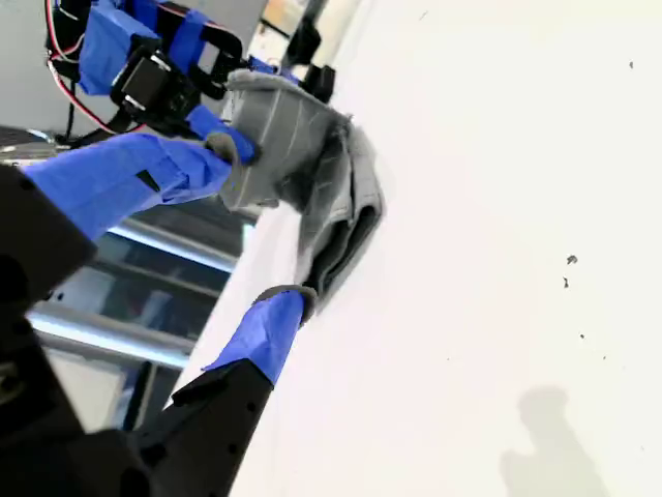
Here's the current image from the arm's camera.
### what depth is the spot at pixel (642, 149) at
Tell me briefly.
Somewhere near 15 cm.

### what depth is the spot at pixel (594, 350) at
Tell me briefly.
Somewhere near 14 cm.

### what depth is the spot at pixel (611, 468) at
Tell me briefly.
Somewhere near 12 cm.

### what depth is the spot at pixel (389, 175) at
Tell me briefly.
Somewhere near 33 cm.

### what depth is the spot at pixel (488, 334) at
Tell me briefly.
Somewhere near 18 cm.

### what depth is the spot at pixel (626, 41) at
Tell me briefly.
Somewhere near 17 cm.

